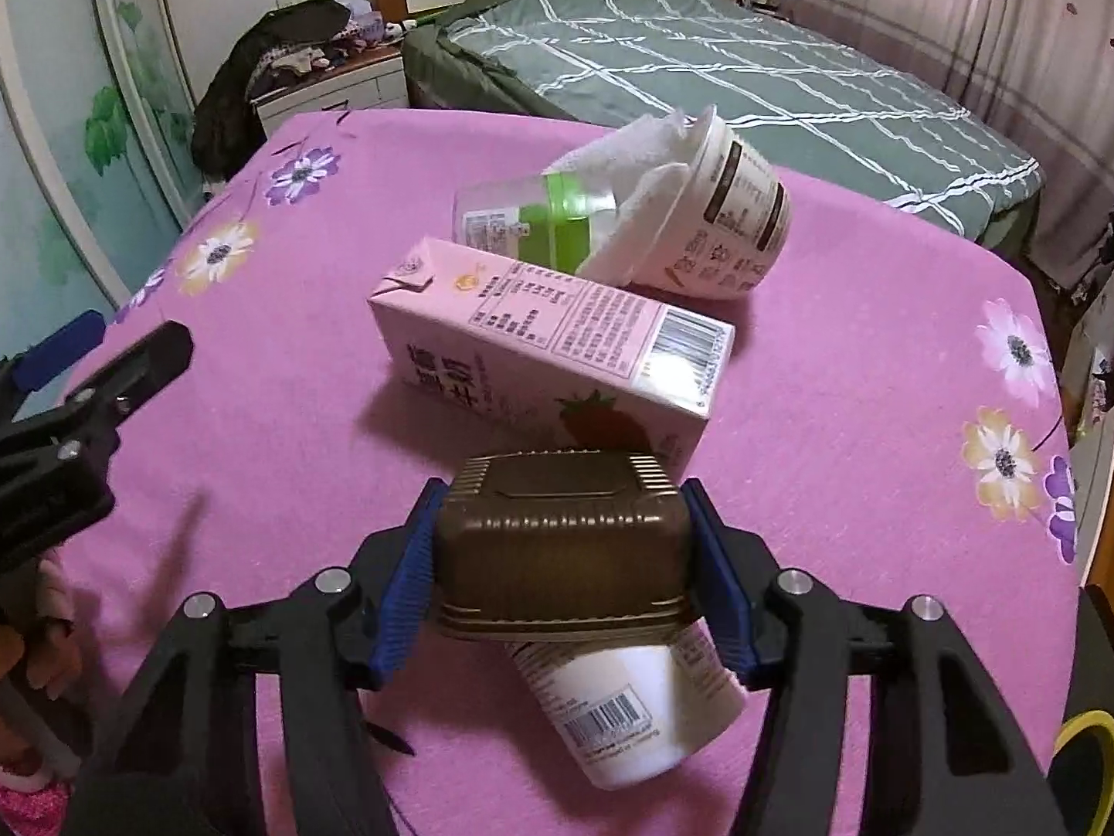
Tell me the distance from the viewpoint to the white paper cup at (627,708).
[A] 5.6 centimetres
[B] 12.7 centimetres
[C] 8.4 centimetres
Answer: C
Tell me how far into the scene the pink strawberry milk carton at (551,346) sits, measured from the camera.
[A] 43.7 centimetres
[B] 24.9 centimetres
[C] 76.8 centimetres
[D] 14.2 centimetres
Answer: D
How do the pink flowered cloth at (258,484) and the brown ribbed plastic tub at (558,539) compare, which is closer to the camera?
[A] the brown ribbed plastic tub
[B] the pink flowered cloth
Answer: A
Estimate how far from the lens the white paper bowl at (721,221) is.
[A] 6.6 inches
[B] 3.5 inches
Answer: A
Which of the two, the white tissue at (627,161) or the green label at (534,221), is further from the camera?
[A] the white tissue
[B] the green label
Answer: A
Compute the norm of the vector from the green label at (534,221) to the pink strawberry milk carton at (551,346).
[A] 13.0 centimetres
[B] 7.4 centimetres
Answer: B
